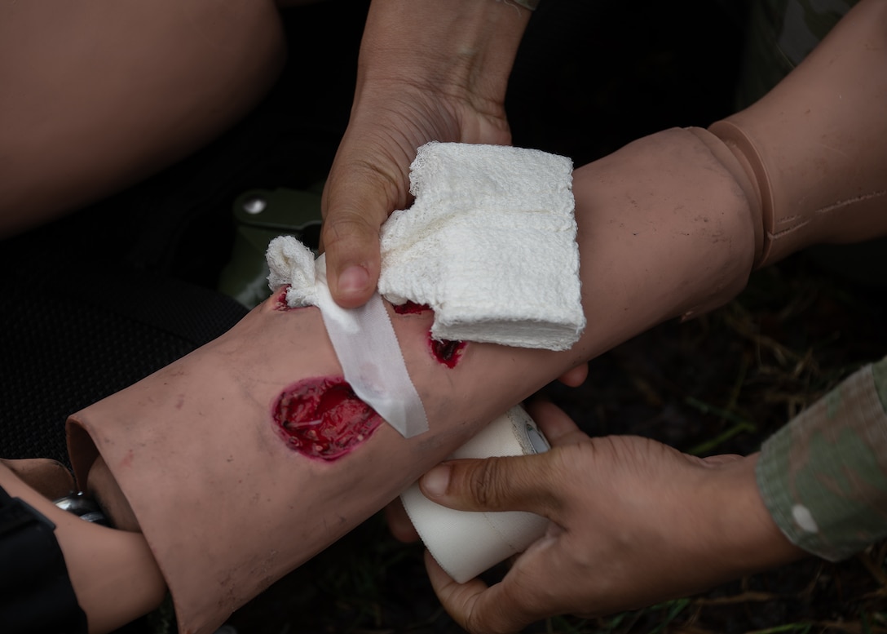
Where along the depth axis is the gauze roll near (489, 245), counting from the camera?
61.0 cm
